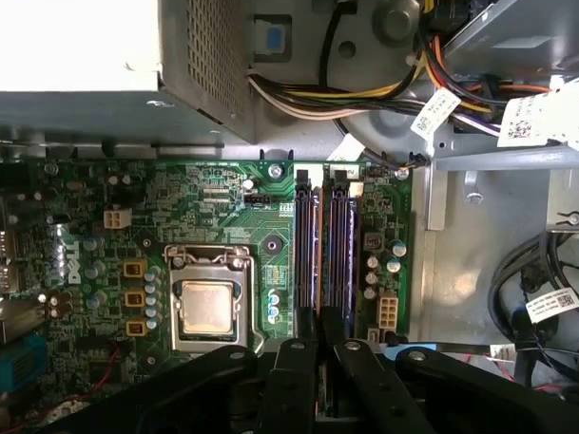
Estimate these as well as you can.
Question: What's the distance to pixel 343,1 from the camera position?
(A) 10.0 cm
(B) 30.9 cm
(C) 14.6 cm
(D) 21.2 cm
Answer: D

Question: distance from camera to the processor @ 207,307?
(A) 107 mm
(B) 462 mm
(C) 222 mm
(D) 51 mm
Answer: C

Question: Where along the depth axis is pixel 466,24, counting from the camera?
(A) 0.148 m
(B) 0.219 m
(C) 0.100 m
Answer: A

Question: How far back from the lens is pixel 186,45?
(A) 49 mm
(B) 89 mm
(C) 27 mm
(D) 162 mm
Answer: B

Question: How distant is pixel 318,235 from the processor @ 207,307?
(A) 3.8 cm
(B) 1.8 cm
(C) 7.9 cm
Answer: C

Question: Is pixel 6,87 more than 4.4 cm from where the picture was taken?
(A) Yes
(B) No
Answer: A

